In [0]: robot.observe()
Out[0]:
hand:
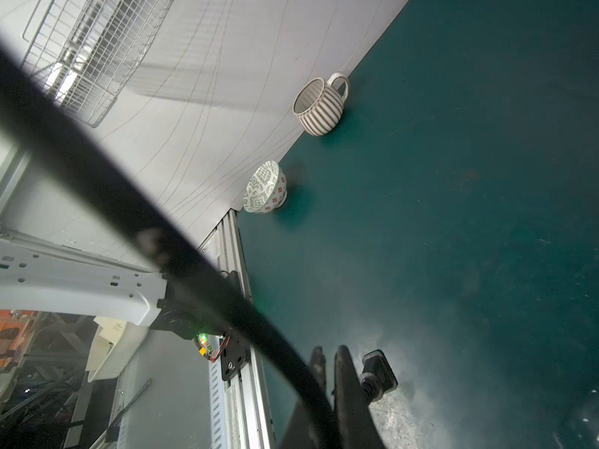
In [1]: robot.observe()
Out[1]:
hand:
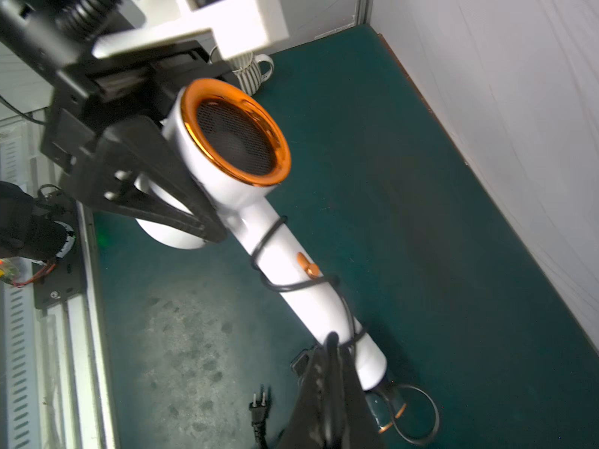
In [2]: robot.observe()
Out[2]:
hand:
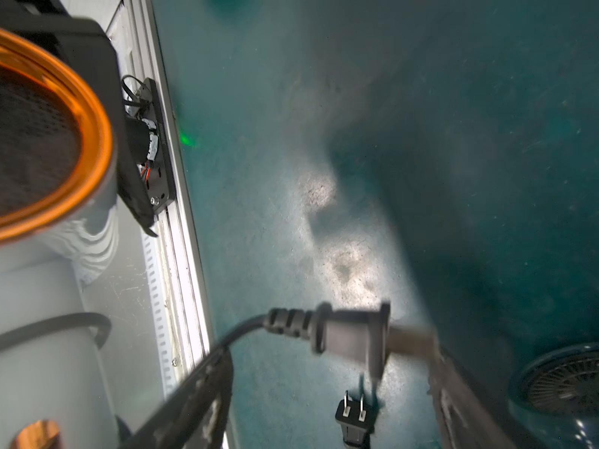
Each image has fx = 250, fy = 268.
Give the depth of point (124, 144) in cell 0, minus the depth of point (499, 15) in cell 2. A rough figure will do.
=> 45 cm.
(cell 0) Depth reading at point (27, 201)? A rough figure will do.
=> 62 cm.
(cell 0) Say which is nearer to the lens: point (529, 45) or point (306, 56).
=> Point (529, 45).
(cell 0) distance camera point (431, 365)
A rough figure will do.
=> 26 cm.
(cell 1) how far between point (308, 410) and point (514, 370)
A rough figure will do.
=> 50 cm.
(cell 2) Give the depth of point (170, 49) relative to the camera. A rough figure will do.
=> 43 cm.
